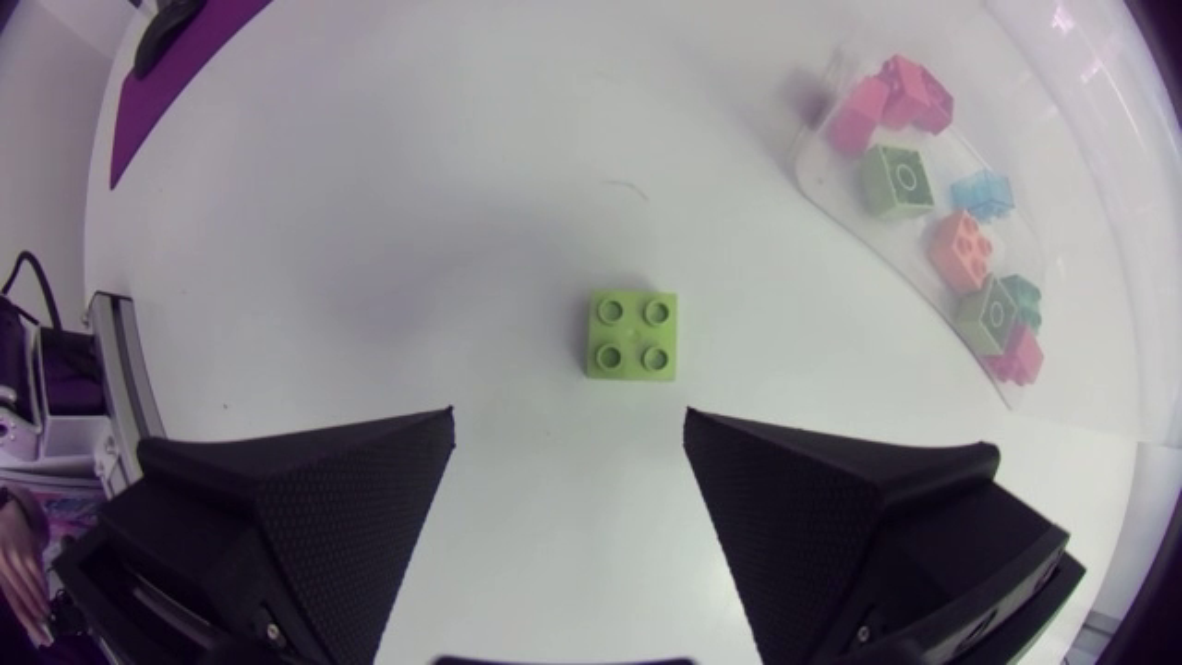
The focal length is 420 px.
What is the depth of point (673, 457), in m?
0.16
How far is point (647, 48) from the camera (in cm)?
18.4
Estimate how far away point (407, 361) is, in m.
0.17
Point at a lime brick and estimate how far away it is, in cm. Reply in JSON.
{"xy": [632, 333], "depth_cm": 14.6}
